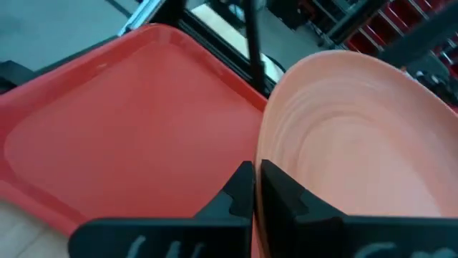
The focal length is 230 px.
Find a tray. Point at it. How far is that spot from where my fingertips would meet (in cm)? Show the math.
Where the fingertips would meet: at (252, 169), depth ≈ 10.9 cm
Tray: at (115, 136), depth ≈ 26.4 cm
Ahead = object depth - fingertip depth = 26.4 - 10.9 = 15.5 cm
Right of the fingertips ≈ -14.1 cm
Down from the fingertips ≈ -1.1 cm
Distance = sqrt(ahead^2 + right^2 + down^2) = sqrt(15.5^2 + (-14.1)^2 + (-1.1)^2) = 21.0 cm
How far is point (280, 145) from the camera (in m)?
0.138
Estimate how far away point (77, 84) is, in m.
0.268
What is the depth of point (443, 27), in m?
0.328
